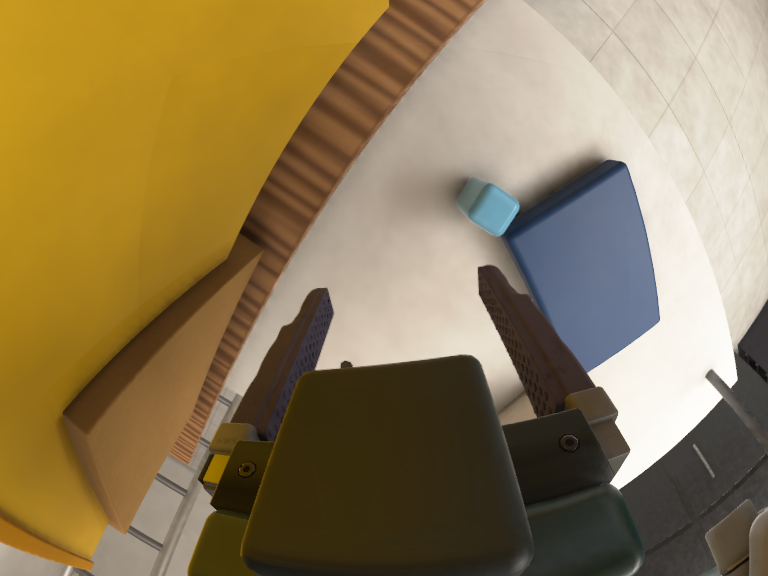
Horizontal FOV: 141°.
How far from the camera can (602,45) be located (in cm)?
89.2

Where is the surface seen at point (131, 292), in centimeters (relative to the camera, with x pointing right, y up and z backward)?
(-13.6, -0.2, -13.0)

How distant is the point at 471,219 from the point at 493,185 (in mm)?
45

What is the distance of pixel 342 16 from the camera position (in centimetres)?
14.2

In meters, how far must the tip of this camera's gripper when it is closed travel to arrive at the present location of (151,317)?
0.171

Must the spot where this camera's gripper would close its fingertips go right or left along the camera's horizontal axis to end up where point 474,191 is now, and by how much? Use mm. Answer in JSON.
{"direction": "right", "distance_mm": 93}

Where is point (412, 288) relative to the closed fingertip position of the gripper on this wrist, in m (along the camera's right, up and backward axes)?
(0.031, 0.001, -0.293)

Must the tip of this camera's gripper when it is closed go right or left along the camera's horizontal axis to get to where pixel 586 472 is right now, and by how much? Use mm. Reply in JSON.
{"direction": "right", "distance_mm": 26}

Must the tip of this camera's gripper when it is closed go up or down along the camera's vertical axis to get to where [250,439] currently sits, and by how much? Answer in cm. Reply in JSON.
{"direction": "down", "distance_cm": 4.1}

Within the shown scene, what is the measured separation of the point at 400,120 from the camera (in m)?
0.360

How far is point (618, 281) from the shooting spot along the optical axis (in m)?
0.388

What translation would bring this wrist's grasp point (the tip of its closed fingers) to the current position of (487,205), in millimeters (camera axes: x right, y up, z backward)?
(101, 90, -148)

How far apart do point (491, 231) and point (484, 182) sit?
0.056 m

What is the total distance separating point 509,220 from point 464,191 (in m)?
0.080

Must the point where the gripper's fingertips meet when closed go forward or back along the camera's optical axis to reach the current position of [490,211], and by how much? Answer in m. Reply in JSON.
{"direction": "forward", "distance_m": 0.151}

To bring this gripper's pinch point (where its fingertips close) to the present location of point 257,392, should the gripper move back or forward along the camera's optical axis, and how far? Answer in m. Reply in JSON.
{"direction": "back", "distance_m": 0.074}

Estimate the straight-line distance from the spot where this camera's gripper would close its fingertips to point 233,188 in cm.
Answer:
13.9

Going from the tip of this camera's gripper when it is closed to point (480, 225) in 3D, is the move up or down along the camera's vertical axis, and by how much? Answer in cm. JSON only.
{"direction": "up", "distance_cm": 7.1}

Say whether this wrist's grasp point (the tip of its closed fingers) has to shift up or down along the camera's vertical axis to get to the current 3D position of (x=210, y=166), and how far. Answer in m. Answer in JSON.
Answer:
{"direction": "up", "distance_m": 0.067}

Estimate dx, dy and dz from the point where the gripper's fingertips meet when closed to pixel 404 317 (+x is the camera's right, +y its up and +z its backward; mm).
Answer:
(21, -44, -314)
